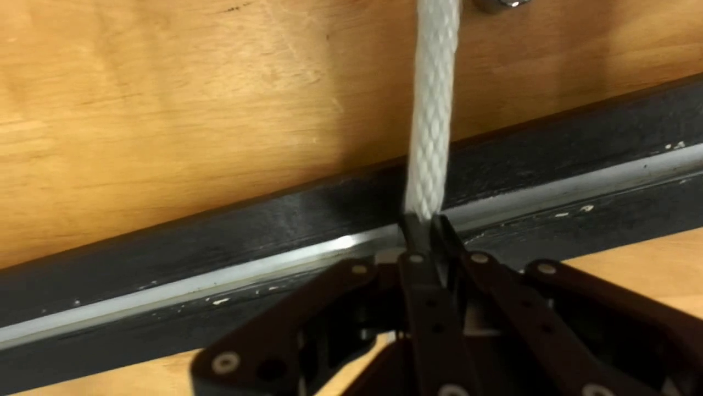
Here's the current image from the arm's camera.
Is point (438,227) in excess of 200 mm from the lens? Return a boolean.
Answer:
false
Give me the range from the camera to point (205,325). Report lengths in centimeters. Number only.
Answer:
21.1
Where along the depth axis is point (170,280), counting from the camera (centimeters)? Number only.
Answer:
20.2
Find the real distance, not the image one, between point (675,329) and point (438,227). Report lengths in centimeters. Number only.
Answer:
7.6
